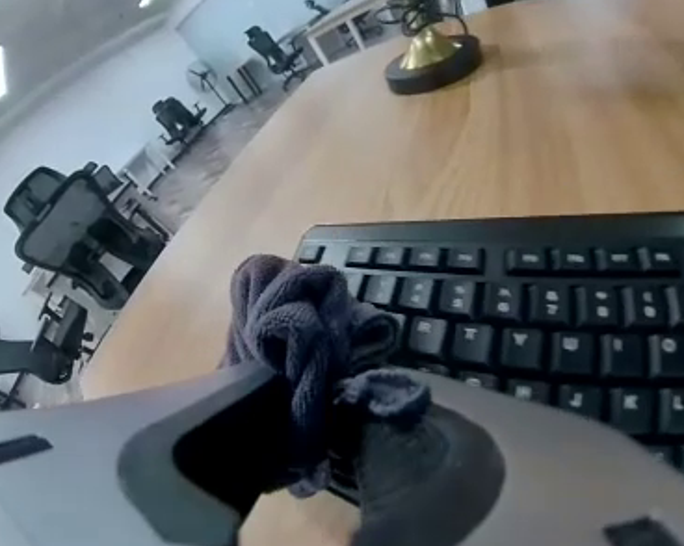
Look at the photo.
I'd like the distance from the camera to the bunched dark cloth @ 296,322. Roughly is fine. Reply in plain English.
It's 3 inches away.

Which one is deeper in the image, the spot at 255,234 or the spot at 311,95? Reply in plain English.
The spot at 311,95 is the farther one.

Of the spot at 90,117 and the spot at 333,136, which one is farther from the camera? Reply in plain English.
I think the spot at 90,117.

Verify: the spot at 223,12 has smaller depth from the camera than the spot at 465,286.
No.

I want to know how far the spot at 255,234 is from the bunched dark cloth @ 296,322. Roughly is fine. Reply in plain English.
Approximately 8 inches.

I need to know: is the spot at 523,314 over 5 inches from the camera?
No.

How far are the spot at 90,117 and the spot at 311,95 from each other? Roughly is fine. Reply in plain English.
About 213 inches.

